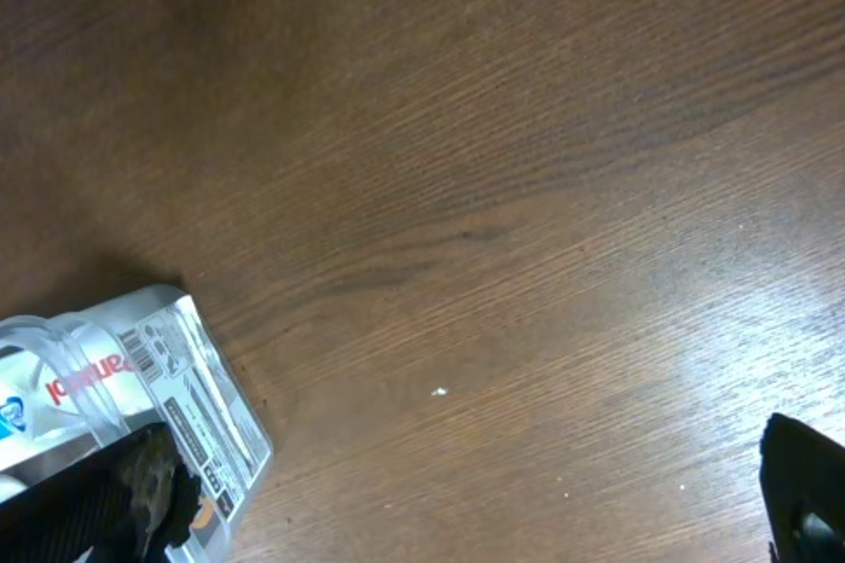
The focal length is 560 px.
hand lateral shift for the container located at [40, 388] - 19.2 centimetres to the left.
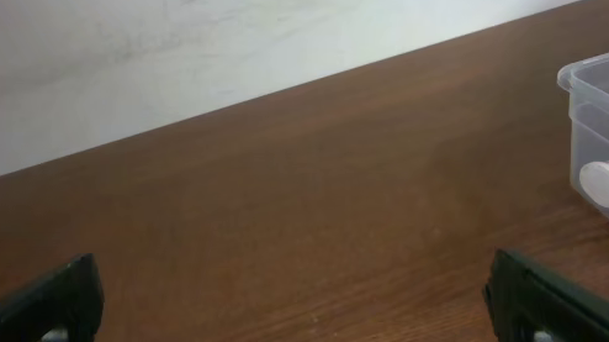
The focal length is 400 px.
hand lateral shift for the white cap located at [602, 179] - 20.9 centimetres to the right.
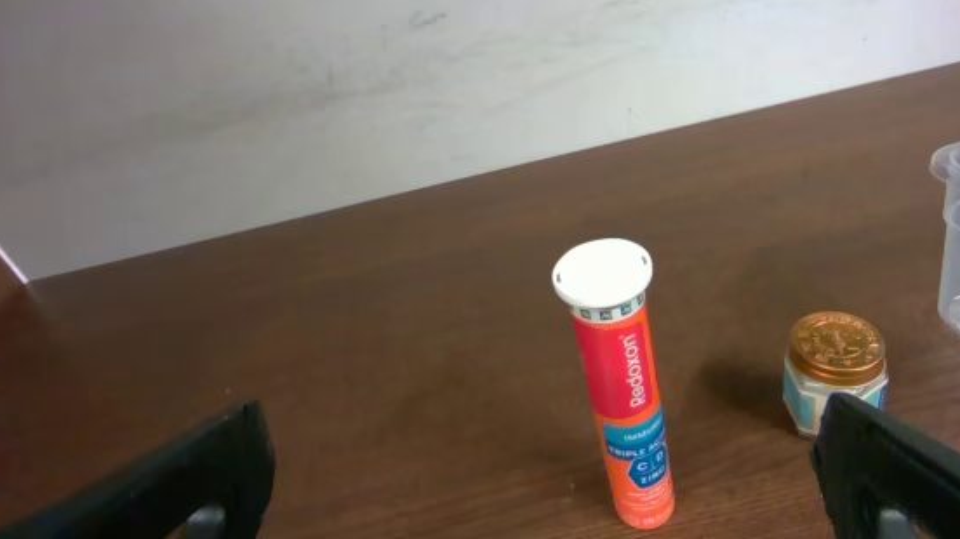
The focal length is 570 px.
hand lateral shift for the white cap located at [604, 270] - 1.8 centimetres to the right.
